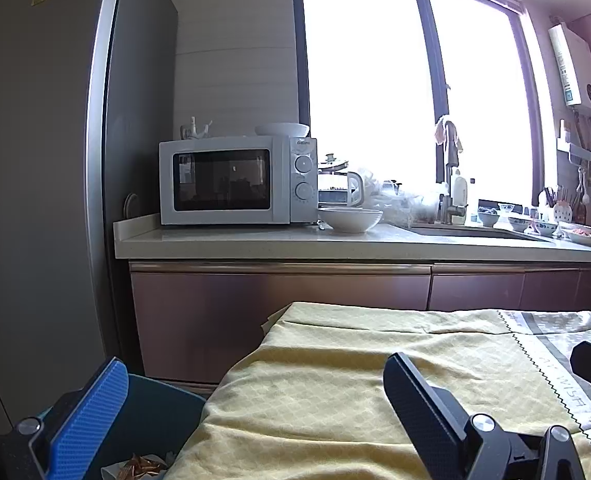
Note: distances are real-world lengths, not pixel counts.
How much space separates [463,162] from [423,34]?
686 mm

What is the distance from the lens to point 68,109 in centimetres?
51.7

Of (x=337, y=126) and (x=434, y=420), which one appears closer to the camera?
(x=434, y=420)

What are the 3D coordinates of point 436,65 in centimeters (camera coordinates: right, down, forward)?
(72.8, -87.9, 131.2)

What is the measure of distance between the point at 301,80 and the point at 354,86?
10.05 inches

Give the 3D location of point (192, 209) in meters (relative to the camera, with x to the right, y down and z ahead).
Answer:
(-0.289, -0.091, 0.868)

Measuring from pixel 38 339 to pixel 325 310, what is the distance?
0.71 meters

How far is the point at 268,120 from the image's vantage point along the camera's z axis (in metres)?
1.20

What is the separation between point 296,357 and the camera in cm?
34.0

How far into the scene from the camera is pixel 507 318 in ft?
1.44

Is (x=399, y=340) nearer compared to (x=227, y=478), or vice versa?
(x=227, y=478)

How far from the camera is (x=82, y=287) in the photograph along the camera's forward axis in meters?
0.57

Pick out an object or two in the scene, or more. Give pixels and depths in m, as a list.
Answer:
- counter (355, 244): 0.696 m
- blue trash bin (159, 430): 0.346 m
- tall grey fridge (34, 192): 0.533 m
- white bowl (350, 219): 0.839 m
- microwave (236, 182): 0.858 m

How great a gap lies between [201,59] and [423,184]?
1046 mm

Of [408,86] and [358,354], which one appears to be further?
[408,86]

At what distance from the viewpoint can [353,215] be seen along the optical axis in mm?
835

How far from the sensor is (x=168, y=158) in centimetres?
83.6

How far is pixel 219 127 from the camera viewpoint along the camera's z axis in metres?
1.18
